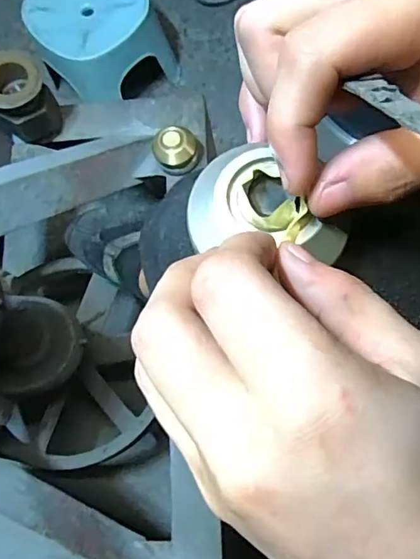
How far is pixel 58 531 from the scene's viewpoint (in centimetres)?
53.4

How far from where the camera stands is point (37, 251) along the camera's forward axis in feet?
3.43

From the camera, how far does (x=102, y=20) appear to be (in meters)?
0.93

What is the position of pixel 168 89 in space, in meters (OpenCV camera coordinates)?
(-0.078, -0.411, 1.074)

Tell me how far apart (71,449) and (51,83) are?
30.53 inches

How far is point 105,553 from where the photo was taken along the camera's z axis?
1.792 feet

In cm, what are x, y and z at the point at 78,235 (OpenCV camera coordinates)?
(-17.8, -6.0, 70.5)

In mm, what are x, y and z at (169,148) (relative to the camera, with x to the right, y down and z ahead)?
(-49, -179, 678)

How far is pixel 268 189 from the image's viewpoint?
0.18m

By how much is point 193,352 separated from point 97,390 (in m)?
0.67

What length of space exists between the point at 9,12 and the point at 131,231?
0.81 metres

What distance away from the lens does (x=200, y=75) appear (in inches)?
43.00

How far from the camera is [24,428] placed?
947mm

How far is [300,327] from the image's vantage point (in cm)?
11.4

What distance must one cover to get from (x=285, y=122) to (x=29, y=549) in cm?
54.9

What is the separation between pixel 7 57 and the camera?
681mm
